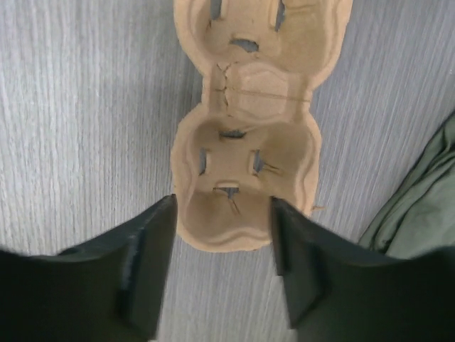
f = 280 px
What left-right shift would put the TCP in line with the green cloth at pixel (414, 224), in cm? Right by 18.9 cm.
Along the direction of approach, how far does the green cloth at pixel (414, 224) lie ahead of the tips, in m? 0.055 m.
